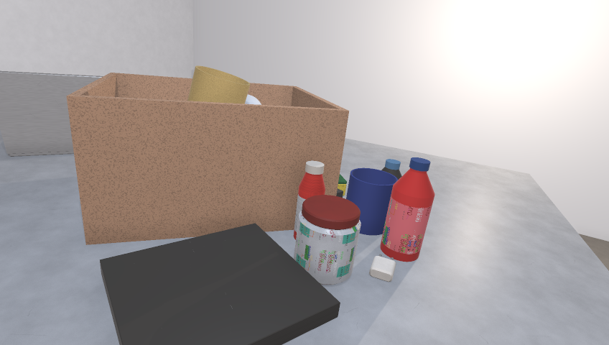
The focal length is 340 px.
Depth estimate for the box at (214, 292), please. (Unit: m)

About 0.407 metres

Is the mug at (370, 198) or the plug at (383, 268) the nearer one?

The plug

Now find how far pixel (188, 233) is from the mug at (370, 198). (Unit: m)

About 0.315 metres

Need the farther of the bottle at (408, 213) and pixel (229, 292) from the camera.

The bottle at (408, 213)

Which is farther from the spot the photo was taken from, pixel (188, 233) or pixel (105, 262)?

Pixel (188, 233)

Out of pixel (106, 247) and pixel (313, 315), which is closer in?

Pixel (313, 315)

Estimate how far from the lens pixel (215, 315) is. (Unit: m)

About 0.374 metres

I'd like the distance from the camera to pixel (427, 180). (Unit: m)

About 0.528 metres

